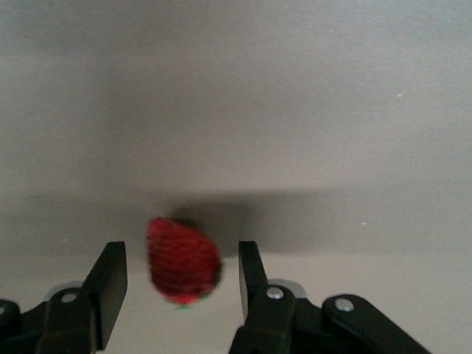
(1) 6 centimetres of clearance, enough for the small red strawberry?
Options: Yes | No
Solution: Yes
